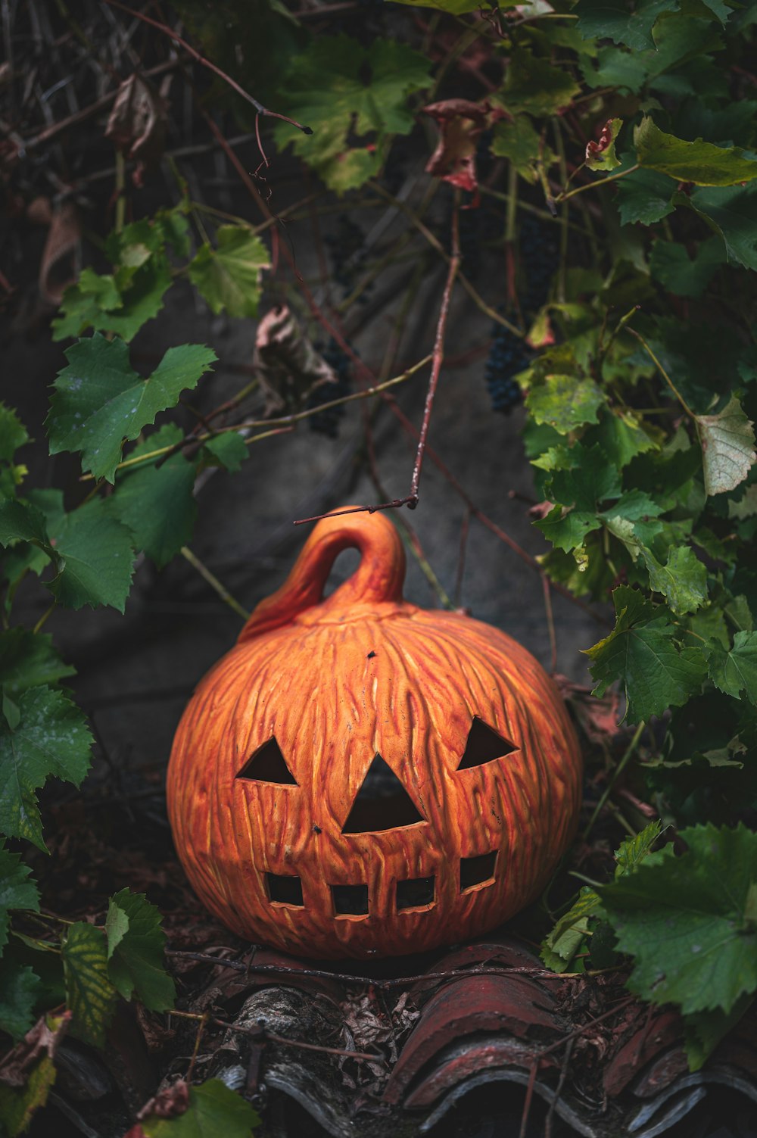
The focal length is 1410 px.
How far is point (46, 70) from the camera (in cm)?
112.2
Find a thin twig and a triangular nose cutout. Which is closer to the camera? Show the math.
Thin twig: at (366, 370), depth ≈ 104.5 cm
Triangular nose cutout: at (381, 802), depth ≈ 89.0 cm
Compare the depths: 89.0 < 104.5
Answer: triangular nose cutout
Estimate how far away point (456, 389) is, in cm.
115.8
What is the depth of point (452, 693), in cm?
80.4
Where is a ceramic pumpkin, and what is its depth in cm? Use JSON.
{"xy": [369, 766], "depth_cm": 77.3}
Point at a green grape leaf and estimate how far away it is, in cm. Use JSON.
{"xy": [114, 397], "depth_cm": 83.3}
